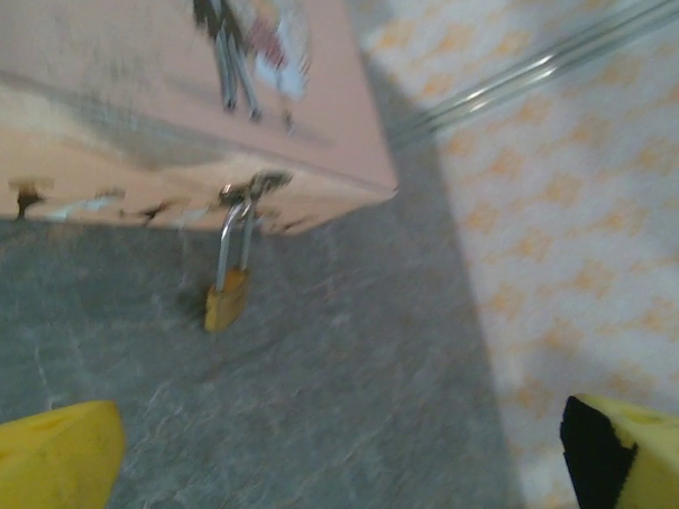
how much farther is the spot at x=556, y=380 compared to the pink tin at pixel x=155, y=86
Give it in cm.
47.4cm.

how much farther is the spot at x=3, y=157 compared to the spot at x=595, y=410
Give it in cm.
5.1cm.

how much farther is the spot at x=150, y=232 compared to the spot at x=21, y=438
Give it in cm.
15.2cm.

